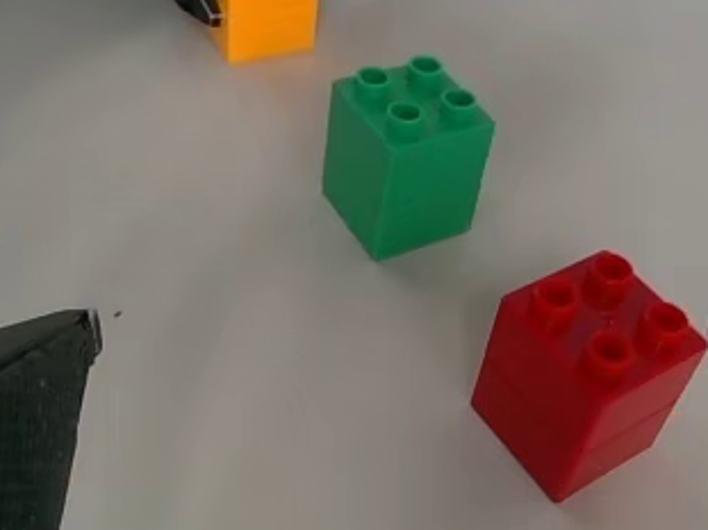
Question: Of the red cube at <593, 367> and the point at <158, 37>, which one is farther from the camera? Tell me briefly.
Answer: I'd go with the point at <158, 37>.

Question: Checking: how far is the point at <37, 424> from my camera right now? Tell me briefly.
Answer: About 3.3 inches.

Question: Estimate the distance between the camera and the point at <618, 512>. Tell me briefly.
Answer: The point at <618, 512> sits about 7.7 inches away.

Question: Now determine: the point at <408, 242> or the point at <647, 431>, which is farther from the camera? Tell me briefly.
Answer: The point at <408, 242> is the more distant one.

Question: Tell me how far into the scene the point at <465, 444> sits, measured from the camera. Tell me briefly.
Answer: 8.1 inches.

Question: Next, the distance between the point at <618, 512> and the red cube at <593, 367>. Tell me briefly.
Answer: roughly 1.6 inches

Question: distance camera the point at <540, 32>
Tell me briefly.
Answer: Close to 12.9 inches.

